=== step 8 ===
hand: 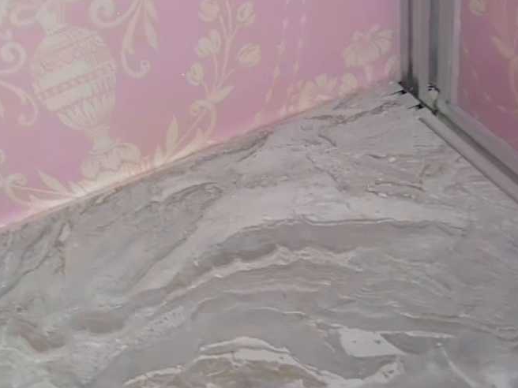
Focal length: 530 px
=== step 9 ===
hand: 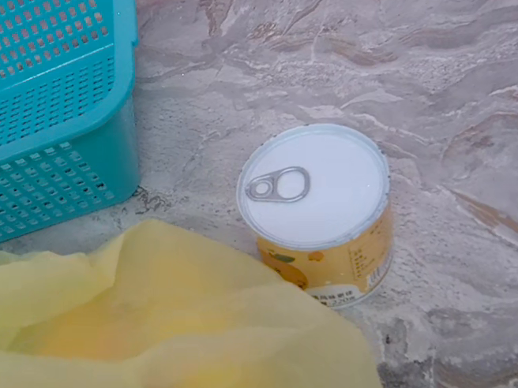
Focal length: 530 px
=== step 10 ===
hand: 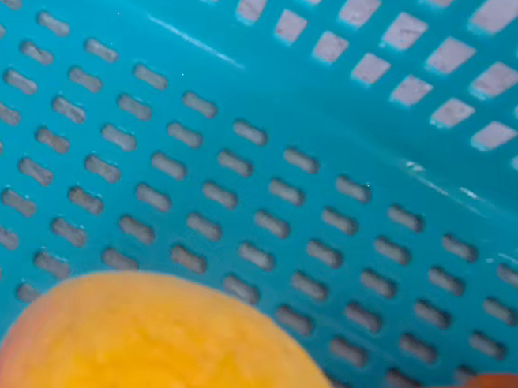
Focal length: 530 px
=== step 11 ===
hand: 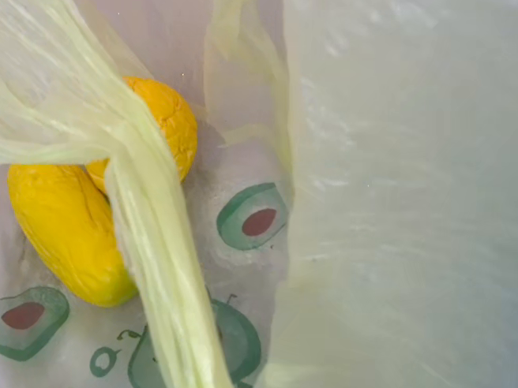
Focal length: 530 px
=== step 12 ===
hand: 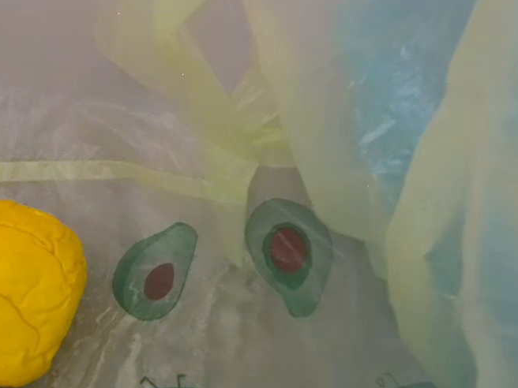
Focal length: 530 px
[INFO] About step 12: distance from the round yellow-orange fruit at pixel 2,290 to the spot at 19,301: 0.8 cm.
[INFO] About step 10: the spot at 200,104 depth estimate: 14.7 cm.
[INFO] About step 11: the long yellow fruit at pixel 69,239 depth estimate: 26.6 cm.
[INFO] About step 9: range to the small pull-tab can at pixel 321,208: 28.0 cm.
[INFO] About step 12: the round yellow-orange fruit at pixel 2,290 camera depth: 18.8 cm.
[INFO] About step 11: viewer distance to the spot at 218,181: 32.4 cm.
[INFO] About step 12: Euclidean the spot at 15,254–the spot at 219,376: 11.1 cm.
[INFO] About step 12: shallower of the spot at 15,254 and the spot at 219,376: The spot at 15,254.
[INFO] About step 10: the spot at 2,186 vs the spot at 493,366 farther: The spot at 493,366.
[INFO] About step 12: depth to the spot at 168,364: 24.9 cm.
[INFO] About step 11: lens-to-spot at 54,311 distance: 28.5 cm.
